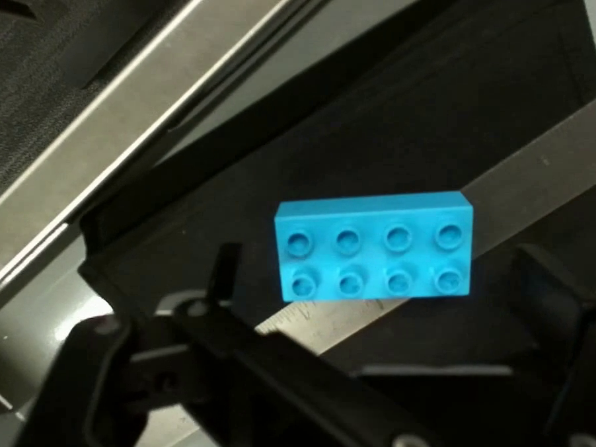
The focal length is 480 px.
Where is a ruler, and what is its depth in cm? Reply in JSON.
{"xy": [591, 145], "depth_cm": 14.8}
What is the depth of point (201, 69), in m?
0.176
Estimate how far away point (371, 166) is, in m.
0.200
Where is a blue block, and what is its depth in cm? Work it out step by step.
Location: (374, 254)
Endpoints: (277, 252), (471, 242)
Apparent size = sqrt((471 - 277)^2 + (252 - 242)^2) = 194 px
True size ≈ 6.0 cm
Distance from the camera = focal length * true size / apparent size = 480 * 6.0 / 194 = 14.8 cm
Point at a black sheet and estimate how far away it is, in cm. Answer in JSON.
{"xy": [394, 132], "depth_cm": 19.6}
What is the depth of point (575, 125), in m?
0.147
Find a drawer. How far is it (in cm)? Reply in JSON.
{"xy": [63, 172], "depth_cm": 18.8}
